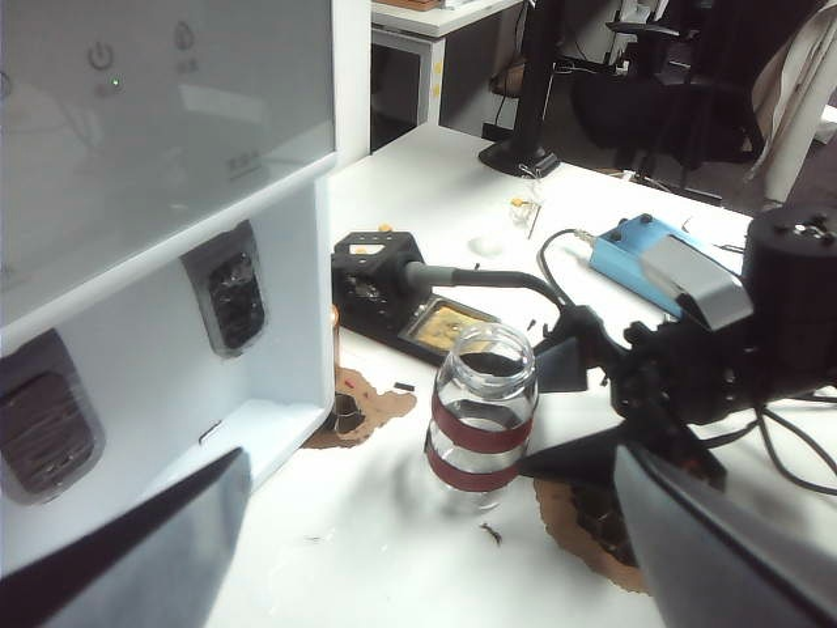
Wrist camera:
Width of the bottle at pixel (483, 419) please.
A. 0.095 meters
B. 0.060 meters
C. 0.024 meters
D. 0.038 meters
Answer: B.
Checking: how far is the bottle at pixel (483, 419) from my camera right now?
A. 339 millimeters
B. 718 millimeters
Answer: A.
